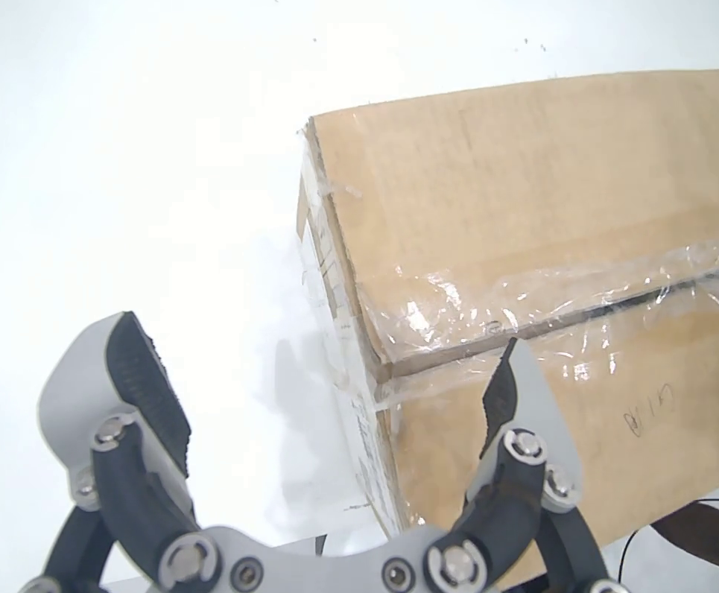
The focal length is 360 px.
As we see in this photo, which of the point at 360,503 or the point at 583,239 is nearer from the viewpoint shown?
the point at 583,239

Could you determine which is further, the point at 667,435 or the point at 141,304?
the point at 141,304

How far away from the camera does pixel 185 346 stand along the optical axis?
29.1 centimetres

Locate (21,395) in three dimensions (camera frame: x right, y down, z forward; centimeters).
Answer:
(-28.2, 8.1, 25.5)

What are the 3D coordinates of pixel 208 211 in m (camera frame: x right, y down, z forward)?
(-0.132, -0.075, 0.307)

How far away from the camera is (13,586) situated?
0.236 metres

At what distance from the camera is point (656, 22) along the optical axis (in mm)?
443

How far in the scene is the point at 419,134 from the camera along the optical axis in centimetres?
17.5

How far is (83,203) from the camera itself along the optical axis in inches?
11.14

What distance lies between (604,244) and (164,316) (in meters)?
0.311

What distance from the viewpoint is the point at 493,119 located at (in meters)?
0.184

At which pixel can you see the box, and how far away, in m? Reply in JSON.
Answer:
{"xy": [571, 226], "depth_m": 0.187}

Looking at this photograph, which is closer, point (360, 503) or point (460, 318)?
point (460, 318)

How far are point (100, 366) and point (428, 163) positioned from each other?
0.156 meters

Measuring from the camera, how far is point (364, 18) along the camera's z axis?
356 millimetres

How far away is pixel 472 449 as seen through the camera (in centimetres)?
16.5

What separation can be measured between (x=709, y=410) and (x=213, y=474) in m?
0.348

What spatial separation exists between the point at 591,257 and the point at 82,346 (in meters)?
0.216
